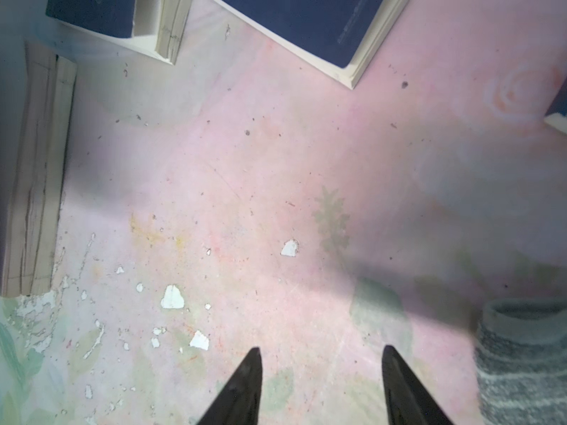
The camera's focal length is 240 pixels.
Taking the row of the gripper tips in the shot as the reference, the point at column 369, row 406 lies below it.
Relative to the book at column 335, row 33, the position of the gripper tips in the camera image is lower.
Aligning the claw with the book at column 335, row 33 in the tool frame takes 1.1 cm right and 11.2 cm up.
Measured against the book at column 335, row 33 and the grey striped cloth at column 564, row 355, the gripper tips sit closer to the grey striped cloth.
